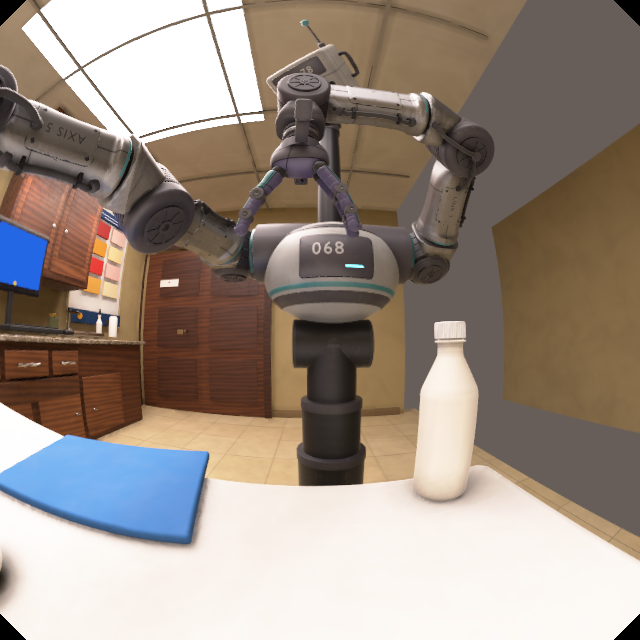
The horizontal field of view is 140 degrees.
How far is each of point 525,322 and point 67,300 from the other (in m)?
5.399

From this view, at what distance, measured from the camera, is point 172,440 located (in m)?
1.940

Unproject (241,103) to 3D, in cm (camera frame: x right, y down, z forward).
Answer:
(-59.6, -164.5, 144.6)

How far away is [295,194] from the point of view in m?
2.935

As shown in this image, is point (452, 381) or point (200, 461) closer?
point (452, 381)

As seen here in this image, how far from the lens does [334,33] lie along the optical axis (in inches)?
34.62

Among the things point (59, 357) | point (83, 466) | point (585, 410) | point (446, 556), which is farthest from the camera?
point (585, 410)

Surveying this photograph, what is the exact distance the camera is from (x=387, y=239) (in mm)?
424

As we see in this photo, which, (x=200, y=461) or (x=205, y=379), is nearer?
(x=200, y=461)

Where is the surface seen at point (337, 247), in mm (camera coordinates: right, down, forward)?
(25, -104, 363)

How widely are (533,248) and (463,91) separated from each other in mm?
2307

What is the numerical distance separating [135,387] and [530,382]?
4785 mm

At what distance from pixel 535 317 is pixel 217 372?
409.8cm

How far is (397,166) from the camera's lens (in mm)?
2304

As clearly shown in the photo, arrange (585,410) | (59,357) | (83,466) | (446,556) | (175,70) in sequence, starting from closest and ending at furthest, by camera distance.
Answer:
(446,556) < (83,466) < (175,70) < (59,357) < (585,410)

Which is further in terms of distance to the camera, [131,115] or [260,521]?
[131,115]

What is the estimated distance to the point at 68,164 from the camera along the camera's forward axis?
10.2cm

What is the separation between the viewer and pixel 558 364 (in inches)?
83.84

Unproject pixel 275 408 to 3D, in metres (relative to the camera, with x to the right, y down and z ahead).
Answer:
(-0.543, 1.079, 3.038)

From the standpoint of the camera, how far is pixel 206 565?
113 mm

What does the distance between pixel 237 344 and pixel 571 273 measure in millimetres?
4016

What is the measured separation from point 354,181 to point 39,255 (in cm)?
309.1

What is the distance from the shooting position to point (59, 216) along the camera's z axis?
4.067 ft
